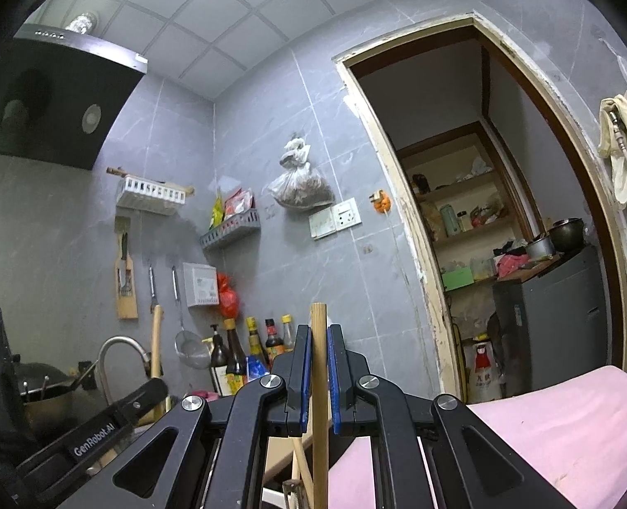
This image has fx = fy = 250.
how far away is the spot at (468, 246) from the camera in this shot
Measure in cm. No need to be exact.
170 cm
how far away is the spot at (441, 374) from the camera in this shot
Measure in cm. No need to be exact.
60 cm
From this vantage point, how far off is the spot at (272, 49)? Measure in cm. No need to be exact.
105 cm
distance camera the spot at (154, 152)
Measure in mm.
872 mm
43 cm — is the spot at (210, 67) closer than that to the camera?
no
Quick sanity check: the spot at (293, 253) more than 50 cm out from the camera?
yes
